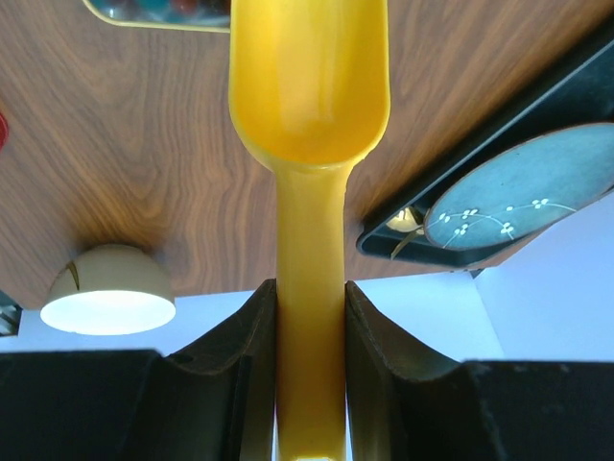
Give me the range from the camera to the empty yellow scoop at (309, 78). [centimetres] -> 11.9 centimetres
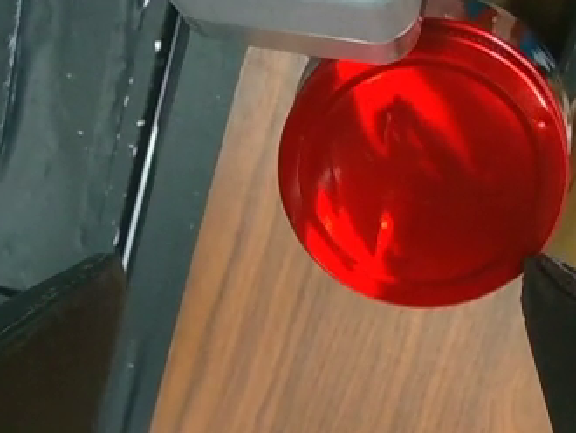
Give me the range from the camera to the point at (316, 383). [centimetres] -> 32.4 centimetres
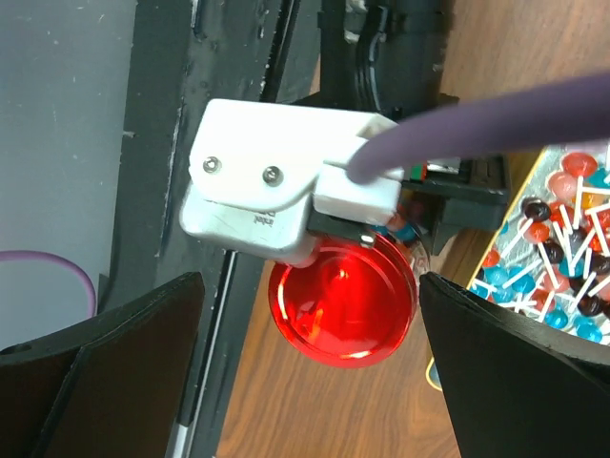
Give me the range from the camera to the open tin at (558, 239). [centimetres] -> 23.2 centimetres
